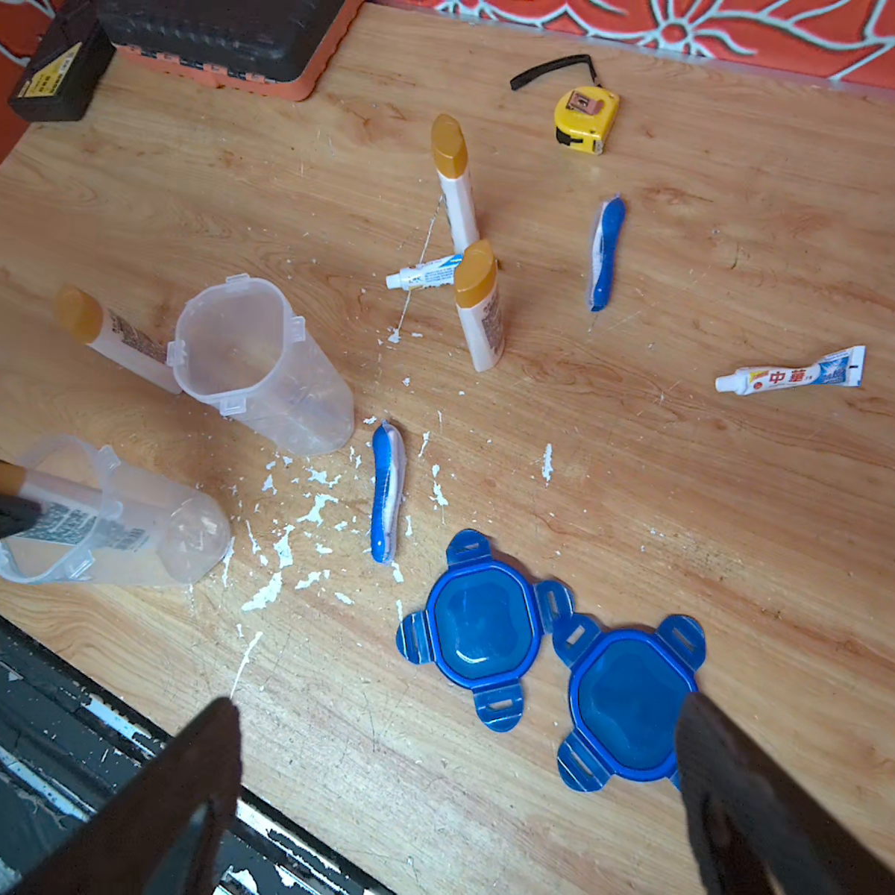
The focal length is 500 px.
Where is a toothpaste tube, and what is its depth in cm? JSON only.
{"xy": [840, 368], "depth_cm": 37.6}
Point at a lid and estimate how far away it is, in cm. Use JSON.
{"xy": [632, 666], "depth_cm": 34.3}
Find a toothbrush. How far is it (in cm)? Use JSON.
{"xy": [388, 445], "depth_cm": 40.9}
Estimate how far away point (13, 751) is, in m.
0.39
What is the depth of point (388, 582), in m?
0.39
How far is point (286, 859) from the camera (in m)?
0.35
